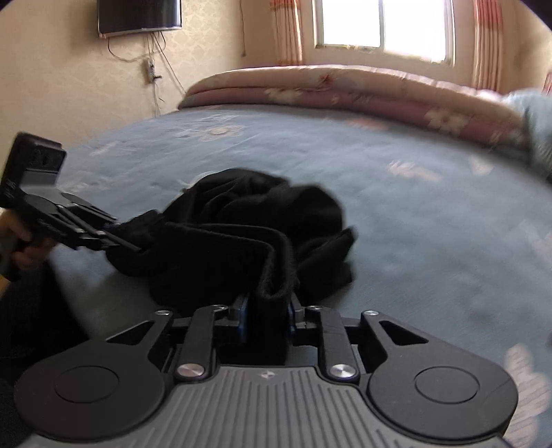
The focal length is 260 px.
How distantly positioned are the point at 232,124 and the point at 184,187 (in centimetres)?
45.5

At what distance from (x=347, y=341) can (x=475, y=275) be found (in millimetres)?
254

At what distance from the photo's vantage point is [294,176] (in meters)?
0.43

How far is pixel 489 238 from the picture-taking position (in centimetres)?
26.4

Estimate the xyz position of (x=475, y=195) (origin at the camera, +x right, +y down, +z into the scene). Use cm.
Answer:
(38.2, -7.5, 35.5)

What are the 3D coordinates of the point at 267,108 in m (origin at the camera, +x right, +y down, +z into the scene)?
(-0.004, -0.552, 1.005)

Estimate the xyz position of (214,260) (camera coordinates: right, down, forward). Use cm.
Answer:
(-3.0, 1.3, 14.0)

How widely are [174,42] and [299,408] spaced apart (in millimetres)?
2353

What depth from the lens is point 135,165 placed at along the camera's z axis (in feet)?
1.80

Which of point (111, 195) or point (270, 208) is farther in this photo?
point (111, 195)

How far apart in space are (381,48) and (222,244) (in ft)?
8.79

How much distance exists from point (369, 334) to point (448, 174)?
1.688ft

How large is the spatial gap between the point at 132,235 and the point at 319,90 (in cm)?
101.0

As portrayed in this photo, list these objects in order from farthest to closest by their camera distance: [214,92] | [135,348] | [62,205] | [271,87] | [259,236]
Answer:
[214,92], [271,87], [62,205], [259,236], [135,348]

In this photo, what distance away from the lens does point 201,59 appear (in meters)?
1.84

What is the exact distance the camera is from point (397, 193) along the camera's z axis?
1.200 ft

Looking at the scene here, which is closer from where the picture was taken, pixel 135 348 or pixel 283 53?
pixel 135 348

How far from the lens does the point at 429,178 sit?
410mm

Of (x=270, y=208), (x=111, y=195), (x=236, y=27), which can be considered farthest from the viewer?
(x=236, y=27)

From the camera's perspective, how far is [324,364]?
0.06 m

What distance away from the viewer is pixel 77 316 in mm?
210

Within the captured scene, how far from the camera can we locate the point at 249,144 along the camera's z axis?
582mm
